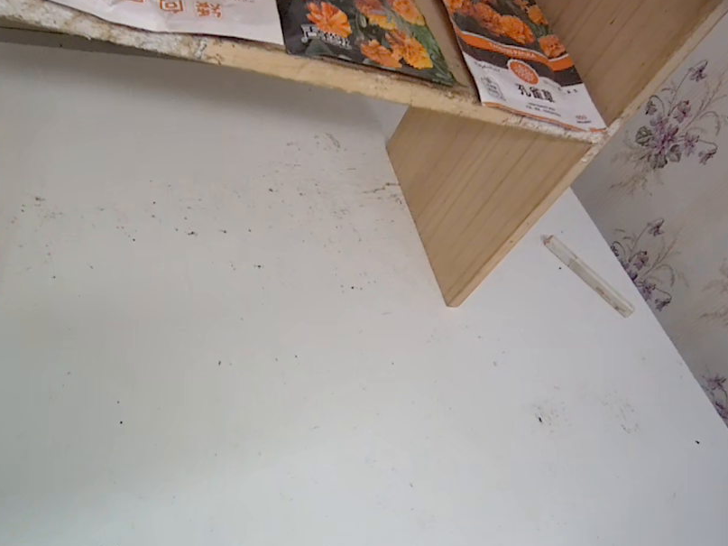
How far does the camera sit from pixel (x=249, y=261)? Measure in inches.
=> 20.0 in
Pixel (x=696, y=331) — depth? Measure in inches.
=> 31.3 in
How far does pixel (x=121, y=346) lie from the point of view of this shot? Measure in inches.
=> 16.4 in
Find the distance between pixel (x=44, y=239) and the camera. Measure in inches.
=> 17.3 in
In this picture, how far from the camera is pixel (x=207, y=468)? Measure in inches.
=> 15.5 in
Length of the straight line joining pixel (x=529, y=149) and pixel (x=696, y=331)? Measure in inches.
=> 18.1 in
